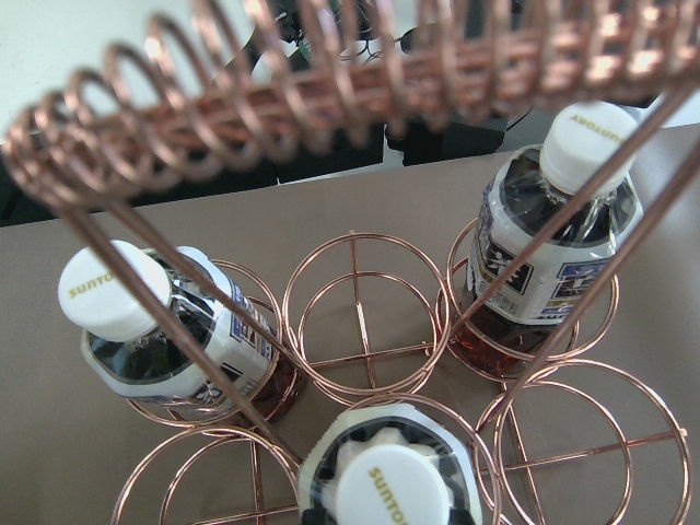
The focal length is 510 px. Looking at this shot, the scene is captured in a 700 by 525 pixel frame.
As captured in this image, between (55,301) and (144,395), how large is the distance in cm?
25.6

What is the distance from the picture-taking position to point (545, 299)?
22.5 centimetres

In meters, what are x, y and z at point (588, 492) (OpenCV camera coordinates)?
(0.153, 0.146, 0.325)

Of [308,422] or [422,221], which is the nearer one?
[308,422]

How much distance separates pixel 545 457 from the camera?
1.095 feet

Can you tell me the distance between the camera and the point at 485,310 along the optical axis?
26.8cm

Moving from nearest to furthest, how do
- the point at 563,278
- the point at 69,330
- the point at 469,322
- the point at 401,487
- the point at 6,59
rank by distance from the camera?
the point at 401,487 → the point at 563,278 → the point at 469,322 → the point at 69,330 → the point at 6,59

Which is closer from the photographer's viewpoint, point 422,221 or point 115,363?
point 115,363

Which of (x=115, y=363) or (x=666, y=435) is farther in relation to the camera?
(x=666, y=435)

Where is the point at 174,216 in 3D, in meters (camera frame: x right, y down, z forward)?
(-0.146, -0.041, 0.421)

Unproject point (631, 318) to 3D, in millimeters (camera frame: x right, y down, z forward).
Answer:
(204, 39, 369)

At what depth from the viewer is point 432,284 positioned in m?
0.39

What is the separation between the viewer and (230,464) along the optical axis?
0.34m

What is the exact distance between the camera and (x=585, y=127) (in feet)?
0.56

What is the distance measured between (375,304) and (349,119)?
0.33 meters

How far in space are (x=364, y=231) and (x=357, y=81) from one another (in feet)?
1.15

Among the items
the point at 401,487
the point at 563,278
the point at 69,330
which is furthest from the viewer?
the point at 69,330

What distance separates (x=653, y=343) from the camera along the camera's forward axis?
361 mm

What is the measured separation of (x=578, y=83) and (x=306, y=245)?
0.35m

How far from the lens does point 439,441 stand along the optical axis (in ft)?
0.59

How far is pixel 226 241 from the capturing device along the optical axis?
40.9cm

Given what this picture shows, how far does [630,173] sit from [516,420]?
226 millimetres

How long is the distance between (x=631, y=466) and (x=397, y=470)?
24.0 cm
